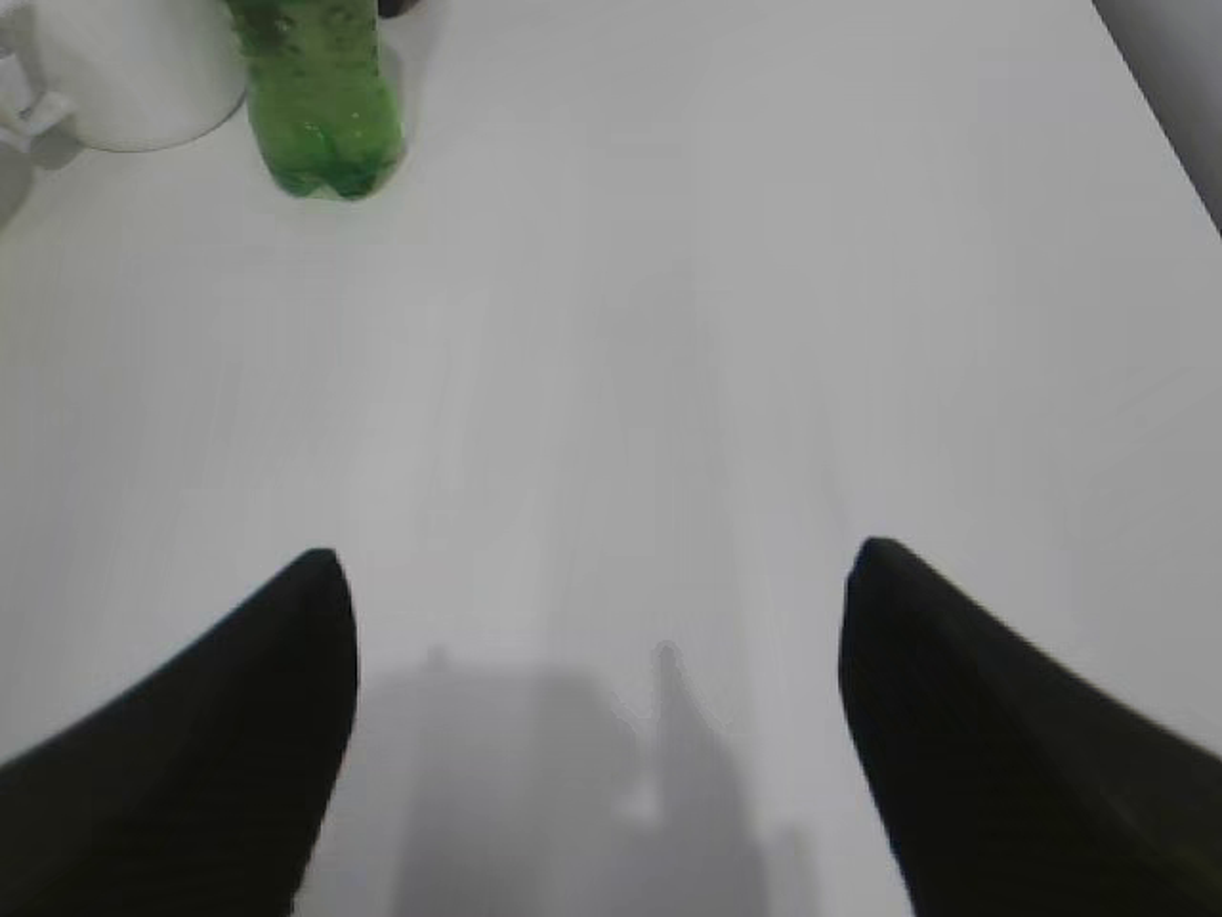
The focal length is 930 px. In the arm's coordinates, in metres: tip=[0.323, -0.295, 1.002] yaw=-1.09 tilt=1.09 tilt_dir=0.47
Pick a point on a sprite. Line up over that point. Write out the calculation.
Sprite: at (314, 96)
Going straight down, the gripper lands at: (592, 866)
Gap right in the picture ≈ -0.092 m
Gap up in the picture ≈ 0.227 m
Picture right, in the arm's axes = (cos(yaw), sin(yaw)) = (cos(-1.09), sin(-1.09)) = (0.462, -0.887)
Picture up, in the arm's axes = (-sin(yaw), cos(yaw)) = (0.887, 0.462)
Move = gap right × picture right + gap up × picture up = -0.092 × (0.462, -0.887) + 0.227 × (0.887, 0.462) = (0.159, 0.186) m
Target = tip + move = (0.323, -0.295) + (0.159, 0.186) = (0.482, -0.109) m
Distance to move = √(0.159² + 0.186²) = 0.245 m
Lined up before moving (within 0.02 m)? 0.245 ≥ 0.02, so no
